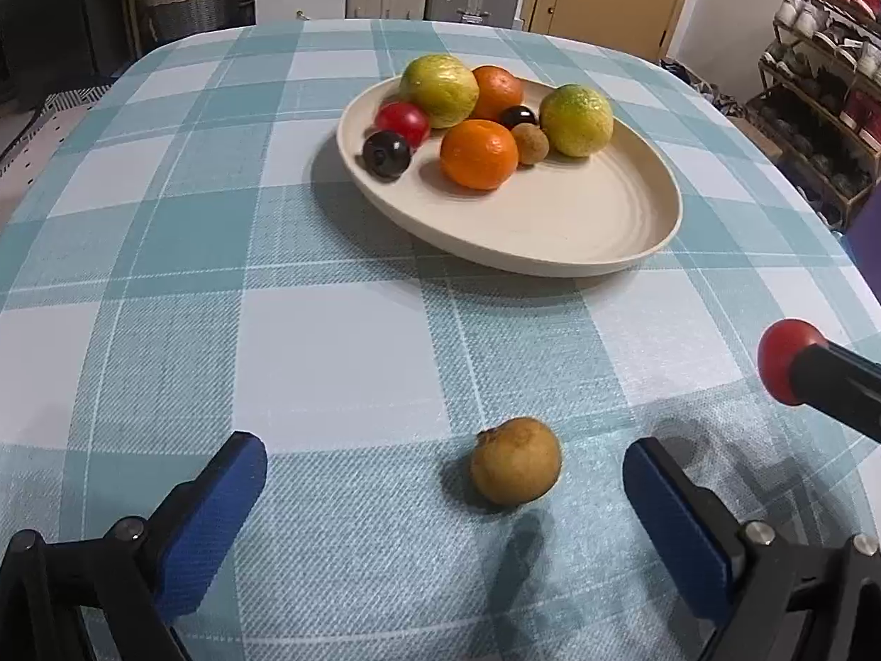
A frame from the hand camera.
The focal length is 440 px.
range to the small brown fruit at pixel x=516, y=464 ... 5 in
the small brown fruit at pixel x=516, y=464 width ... 1 in
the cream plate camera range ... 9 in
